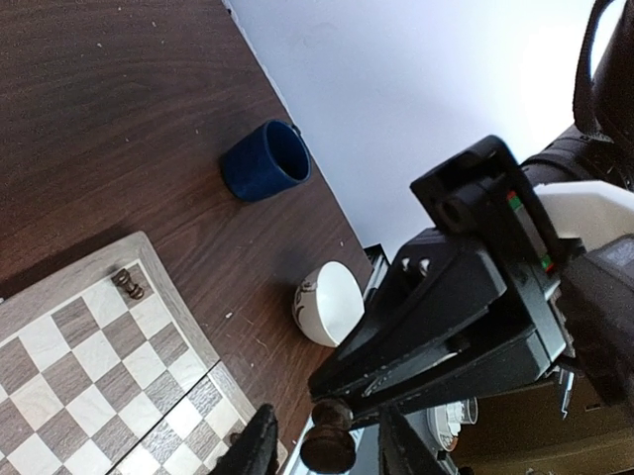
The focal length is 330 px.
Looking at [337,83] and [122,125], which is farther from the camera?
[337,83]

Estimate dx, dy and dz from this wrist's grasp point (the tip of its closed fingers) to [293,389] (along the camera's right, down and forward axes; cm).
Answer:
(-4.2, 13.1, 31.2)

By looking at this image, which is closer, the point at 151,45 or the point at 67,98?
the point at 67,98

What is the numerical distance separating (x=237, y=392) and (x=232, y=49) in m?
0.538

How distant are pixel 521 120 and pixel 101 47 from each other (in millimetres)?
664

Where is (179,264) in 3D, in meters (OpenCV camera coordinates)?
(-0.151, 0.018, 0.322)

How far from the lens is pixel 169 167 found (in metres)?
0.342

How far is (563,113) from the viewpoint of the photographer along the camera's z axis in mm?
473

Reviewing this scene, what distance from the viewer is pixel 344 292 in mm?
488

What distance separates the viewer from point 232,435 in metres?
0.278

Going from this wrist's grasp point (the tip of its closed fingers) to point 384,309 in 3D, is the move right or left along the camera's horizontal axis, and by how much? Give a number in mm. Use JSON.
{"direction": "right", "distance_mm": 24}

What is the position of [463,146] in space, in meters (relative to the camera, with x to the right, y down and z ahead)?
(0.259, -0.190, 0.574)

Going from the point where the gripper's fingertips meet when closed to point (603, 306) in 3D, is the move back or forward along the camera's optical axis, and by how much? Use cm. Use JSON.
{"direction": "back", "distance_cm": 4.5}

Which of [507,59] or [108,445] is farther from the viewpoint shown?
[507,59]

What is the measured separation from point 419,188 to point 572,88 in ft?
1.895

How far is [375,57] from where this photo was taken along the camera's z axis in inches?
21.44

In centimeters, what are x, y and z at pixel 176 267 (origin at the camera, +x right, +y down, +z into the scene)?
(-15.2, 2.0, 31.7)

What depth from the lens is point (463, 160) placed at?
10.1cm

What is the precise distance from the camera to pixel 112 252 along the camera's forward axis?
9.40 inches

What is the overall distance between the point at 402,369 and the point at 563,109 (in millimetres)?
607

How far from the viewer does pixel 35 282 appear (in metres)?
0.192

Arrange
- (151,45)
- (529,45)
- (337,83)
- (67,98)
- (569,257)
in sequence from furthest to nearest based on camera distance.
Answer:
(337,83)
(529,45)
(151,45)
(67,98)
(569,257)

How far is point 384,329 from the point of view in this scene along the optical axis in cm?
10.5

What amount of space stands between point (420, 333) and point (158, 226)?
0.295m

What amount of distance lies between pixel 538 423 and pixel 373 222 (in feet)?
9.160

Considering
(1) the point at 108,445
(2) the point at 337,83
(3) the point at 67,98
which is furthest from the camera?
(2) the point at 337,83

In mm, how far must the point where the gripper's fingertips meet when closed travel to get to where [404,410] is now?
30
